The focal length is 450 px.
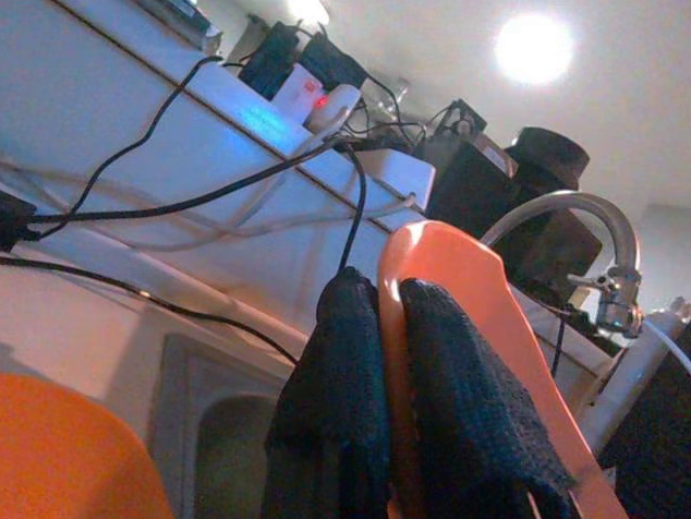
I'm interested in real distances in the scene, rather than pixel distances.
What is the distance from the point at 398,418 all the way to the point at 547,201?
1.518ft

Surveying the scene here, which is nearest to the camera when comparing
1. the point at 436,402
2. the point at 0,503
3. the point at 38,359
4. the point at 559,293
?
the point at 436,402

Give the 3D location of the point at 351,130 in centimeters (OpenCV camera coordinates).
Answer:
(0.8, -16.8, 57.5)

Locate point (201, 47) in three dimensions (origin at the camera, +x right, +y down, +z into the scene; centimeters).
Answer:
(-13.0, -19.0, 39.5)

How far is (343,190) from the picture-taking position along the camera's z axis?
0.487 meters

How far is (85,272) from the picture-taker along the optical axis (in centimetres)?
39.9

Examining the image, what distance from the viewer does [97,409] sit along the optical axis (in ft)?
0.755

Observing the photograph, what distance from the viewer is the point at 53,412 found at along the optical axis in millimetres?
212

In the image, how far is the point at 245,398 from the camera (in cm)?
40.4

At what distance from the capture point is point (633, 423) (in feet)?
1.895

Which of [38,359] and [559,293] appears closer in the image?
[38,359]

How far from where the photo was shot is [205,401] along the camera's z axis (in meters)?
0.353

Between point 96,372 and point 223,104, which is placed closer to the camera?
point 96,372

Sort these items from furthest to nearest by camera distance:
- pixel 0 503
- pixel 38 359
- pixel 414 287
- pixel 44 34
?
pixel 44 34 → pixel 38 359 → pixel 0 503 → pixel 414 287

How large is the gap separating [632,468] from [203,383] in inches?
21.49

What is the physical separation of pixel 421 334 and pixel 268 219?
0.435 metres

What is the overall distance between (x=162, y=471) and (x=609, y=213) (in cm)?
41.7

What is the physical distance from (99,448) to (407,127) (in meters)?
0.475

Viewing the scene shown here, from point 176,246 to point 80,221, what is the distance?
9.1cm

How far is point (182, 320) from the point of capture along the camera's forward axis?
456 mm

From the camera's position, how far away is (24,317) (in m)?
0.312

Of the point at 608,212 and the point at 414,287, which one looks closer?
the point at 414,287

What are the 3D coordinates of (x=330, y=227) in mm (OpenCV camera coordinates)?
(-17, -37, 519)
